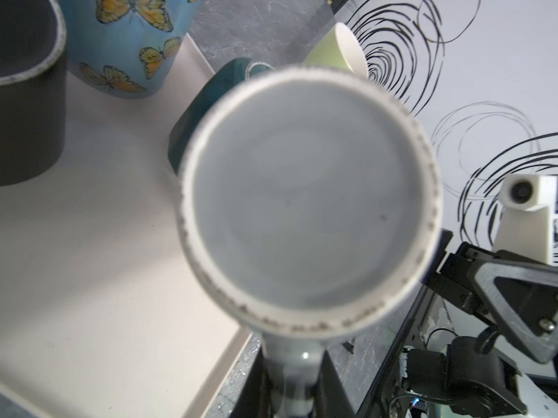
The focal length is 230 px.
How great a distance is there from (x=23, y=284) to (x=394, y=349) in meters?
0.477

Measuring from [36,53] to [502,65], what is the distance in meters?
0.683

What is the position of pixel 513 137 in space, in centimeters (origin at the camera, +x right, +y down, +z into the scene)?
(48.6, -13.9, 45.6)

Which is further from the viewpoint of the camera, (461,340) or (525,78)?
(525,78)

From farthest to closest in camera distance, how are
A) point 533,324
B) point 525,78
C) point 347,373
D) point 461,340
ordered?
point 525,78 → point 461,340 → point 347,373 → point 533,324

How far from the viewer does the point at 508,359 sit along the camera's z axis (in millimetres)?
299

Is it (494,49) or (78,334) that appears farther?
(494,49)

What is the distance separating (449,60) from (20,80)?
26.92 inches

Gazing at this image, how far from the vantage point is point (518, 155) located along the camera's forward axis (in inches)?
17.91

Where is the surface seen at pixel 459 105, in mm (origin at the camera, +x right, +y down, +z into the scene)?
(409, -220, 507)

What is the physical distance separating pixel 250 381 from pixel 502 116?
2.159 ft

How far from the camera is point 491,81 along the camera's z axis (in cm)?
46.3

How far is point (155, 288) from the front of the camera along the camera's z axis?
0.197 metres

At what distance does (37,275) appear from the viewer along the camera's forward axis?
158 mm

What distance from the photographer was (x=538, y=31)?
40.7cm

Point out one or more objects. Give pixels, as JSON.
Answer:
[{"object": "rough foot ring", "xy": [307, 325]}]

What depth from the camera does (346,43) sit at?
364mm

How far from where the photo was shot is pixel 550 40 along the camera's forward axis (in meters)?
0.399
